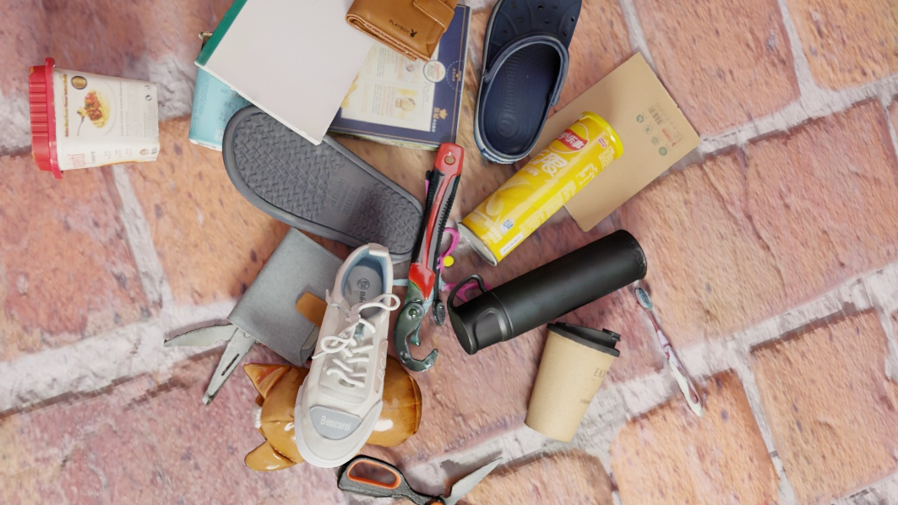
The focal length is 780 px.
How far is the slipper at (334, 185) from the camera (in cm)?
89.1
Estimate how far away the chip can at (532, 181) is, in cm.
94.1
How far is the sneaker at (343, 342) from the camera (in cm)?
80.2
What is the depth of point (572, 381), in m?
0.891
